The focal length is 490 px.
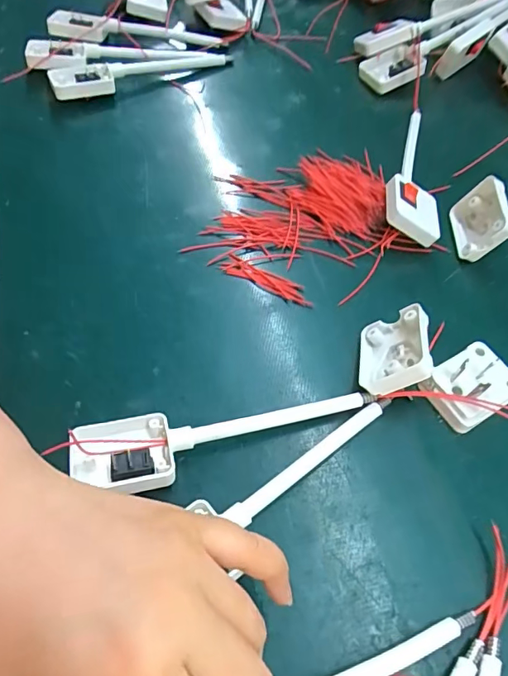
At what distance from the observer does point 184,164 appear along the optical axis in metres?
0.37

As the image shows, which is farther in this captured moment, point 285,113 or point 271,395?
point 285,113

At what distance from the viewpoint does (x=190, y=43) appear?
17.84 inches

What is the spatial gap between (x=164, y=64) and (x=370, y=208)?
9.28 inches

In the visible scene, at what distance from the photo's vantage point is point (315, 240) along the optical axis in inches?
13.36

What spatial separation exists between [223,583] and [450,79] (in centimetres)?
48.2

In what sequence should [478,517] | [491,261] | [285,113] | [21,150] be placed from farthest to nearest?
1. [285,113]
2. [21,150]
3. [491,261]
4. [478,517]

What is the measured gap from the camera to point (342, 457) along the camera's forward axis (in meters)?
0.26

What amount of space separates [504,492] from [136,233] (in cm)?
27.1

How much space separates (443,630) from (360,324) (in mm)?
161

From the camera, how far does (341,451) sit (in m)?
0.26

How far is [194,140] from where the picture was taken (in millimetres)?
389

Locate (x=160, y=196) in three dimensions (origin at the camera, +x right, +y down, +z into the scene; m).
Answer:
(-0.067, -0.102, 0.354)

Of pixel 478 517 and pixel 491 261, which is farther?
pixel 491 261

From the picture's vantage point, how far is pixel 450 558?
234 millimetres

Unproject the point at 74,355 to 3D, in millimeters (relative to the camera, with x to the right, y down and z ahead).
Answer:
(-102, 10, 279)

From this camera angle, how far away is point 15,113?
39.1 cm

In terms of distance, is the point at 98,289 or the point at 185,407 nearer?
the point at 185,407

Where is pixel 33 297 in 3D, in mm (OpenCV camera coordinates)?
(-135, -24, 299)

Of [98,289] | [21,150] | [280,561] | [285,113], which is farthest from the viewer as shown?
[285,113]

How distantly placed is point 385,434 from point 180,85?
1.170ft

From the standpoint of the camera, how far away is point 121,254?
1.060ft

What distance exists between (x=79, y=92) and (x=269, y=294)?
23.7cm
